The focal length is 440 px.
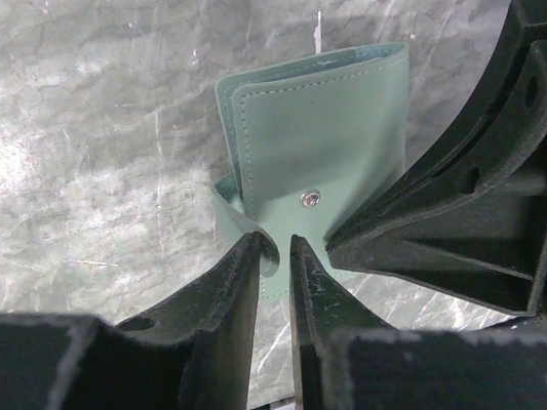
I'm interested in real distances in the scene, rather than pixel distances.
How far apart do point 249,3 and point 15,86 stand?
0.084m

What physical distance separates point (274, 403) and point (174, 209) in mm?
152

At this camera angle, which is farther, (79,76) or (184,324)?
(79,76)

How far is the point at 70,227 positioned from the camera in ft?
0.585

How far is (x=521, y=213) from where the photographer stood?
0.465 ft

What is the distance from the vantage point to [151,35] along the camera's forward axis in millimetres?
154

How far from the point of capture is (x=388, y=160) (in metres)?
0.176

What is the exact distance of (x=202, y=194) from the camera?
0.620 feet

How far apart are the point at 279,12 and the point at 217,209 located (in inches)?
3.21

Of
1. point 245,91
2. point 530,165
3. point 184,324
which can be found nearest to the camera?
point 184,324

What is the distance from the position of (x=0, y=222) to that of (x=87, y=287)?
0.044m

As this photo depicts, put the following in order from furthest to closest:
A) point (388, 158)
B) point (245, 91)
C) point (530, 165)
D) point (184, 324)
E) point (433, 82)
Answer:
point (433, 82) > point (388, 158) > point (245, 91) > point (530, 165) > point (184, 324)

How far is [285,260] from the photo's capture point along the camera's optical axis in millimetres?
195

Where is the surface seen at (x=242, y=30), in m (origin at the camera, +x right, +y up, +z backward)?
(-0.011, 0.064, -0.162)

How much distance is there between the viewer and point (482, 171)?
12.5 centimetres

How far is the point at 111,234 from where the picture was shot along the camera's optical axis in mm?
185

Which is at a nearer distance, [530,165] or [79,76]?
[530,165]

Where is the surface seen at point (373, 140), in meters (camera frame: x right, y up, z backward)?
(0.038, 0.025, -0.167)

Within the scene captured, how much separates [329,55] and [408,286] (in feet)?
0.490

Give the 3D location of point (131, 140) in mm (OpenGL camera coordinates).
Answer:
(-53, 24, -169)

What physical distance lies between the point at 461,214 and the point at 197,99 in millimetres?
105

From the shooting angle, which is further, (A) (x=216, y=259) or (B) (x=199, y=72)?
(A) (x=216, y=259)

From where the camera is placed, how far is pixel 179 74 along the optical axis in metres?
0.163
